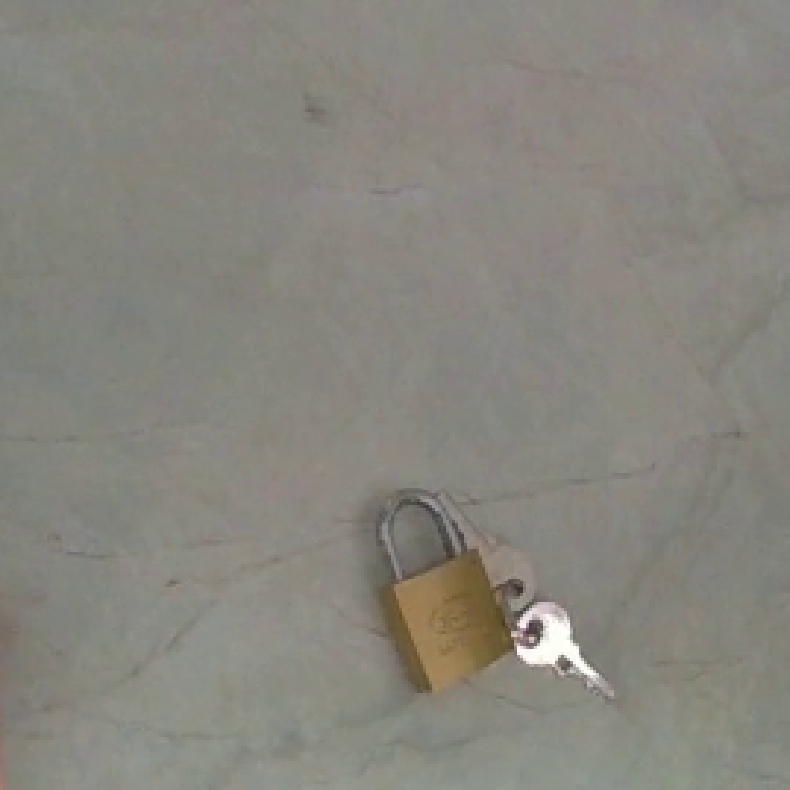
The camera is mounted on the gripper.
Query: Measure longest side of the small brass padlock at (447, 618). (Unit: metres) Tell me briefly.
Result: 0.042 m.
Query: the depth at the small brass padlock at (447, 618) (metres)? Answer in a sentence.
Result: The camera is 0.253 m from the small brass padlock at (447, 618).
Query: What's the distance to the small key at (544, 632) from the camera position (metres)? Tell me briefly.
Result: Around 0.273 m.
